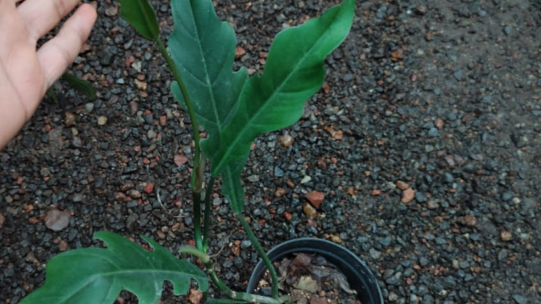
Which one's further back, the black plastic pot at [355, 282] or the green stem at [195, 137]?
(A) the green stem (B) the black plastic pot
B
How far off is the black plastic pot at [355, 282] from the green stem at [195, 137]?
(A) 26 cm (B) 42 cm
A
